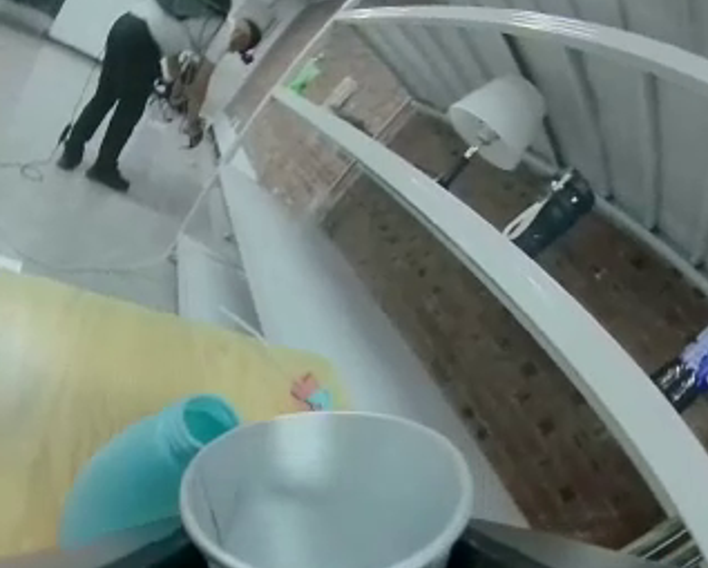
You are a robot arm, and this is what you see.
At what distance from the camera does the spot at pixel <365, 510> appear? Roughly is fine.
0.09 m

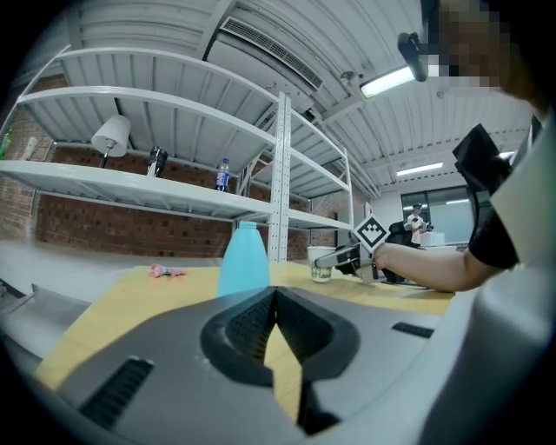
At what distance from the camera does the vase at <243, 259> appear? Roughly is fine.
0.17 m

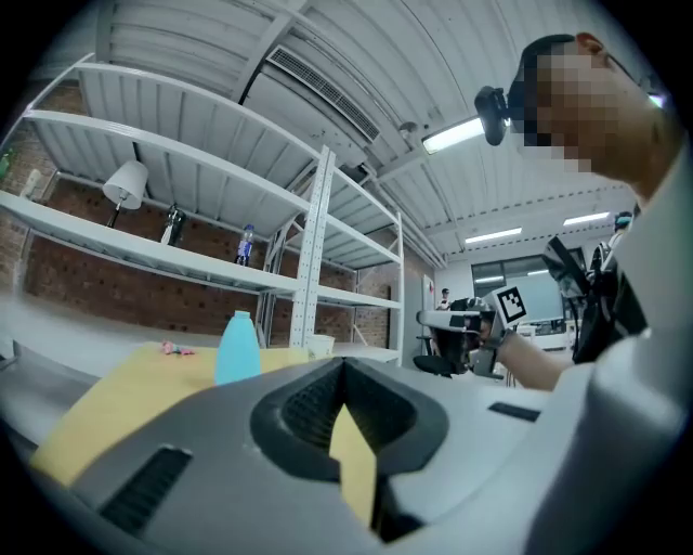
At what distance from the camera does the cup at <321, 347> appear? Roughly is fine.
0.40 m

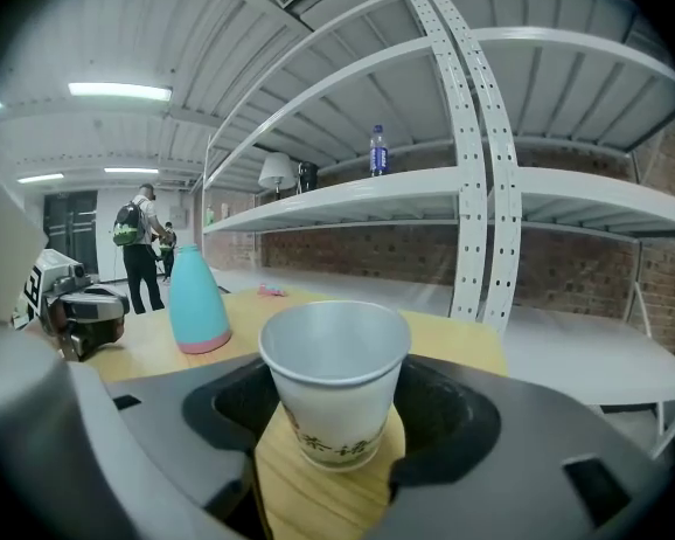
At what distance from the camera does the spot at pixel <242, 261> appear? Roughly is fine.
2.33 m

